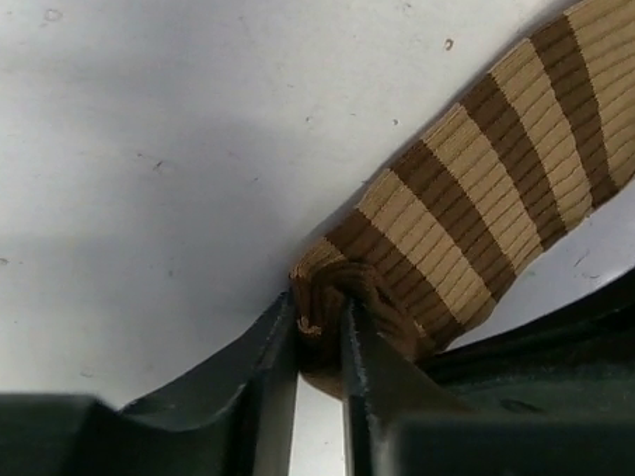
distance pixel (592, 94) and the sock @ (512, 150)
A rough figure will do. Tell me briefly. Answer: Going straight from pixel (592, 94) to the sock @ (512, 150) covers 3 centimeters.
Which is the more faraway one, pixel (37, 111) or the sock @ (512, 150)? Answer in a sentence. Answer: Of the pair pixel (37, 111) and the sock @ (512, 150), the one farther out is the sock @ (512, 150).
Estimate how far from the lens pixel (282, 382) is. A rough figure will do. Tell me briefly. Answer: The camera is separated from pixel (282, 382) by 11 centimeters.
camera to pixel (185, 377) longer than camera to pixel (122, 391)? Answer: No.
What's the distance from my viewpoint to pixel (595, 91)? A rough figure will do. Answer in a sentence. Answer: From the look of it, pixel (595, 91) is 16 centimeters from the camera.
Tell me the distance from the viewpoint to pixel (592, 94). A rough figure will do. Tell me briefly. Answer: The distance from the camera to pixel (592, 94) is 16 centimeters.
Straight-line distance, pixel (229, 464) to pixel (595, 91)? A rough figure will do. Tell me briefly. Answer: The distance from pixel (229, 464) to pixel (595, 91) is 15 centimeters.
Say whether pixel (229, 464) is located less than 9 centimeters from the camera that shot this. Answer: Yes.
